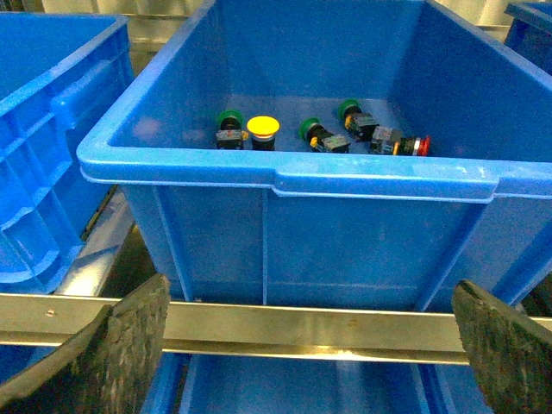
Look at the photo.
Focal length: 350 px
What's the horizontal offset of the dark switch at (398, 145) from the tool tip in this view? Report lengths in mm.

Just about 162 millimeters to the right.

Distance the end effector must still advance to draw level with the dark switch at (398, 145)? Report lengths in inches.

14.8 inches ahead.

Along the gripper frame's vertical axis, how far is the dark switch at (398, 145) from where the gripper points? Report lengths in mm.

It's 89 millimeters down in the gripper's frame.

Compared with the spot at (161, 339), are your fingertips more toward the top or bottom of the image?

The fingertips are closer to the top edge than the spot at (161, 339).

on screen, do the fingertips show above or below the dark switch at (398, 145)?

The fingertips appear below the dark switch at (398, 145) in the picture.

